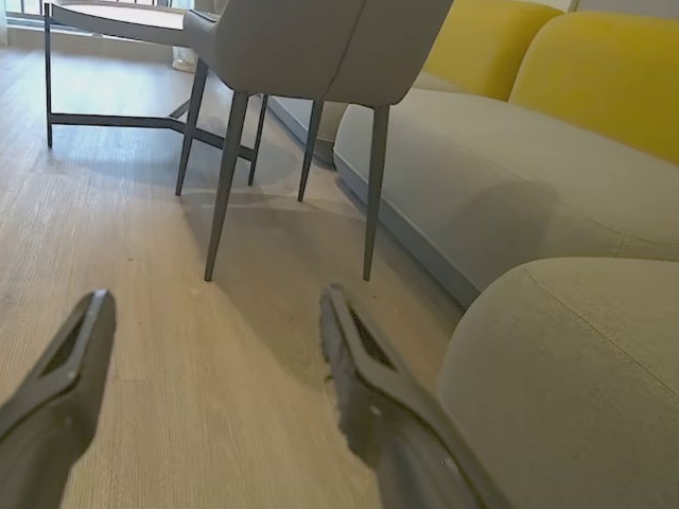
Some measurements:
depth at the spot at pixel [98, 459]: 26.2in
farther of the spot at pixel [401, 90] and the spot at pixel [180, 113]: the spot at pixel [180, 113]
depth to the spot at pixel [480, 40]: 85.7in
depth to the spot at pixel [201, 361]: 35.0in
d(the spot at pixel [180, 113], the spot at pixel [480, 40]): 48.6in
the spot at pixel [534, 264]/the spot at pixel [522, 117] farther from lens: the spot at pixel [522, 117]
